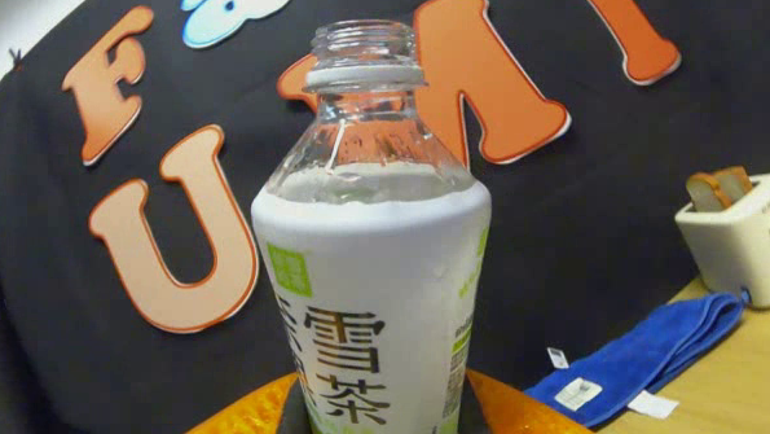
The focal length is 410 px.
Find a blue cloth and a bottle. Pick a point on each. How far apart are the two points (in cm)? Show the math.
Blue cloth: at (634, 364), depth ~ 39.0 cm
Bottle: at (370, 206), depth ~ 8.0 cm
Gap in the image plane ~ 38.9 cm
Depth gap = 39.0 - 8.0 = 31.0 cm
Distance = sqrt(gap in the image plane**2 + depth gap**2) = sqrt(38.9**2 + 31.0**2) = 49.7 cm
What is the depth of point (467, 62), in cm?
53.6
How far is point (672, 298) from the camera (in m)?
0.51
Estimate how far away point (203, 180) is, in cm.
56.1
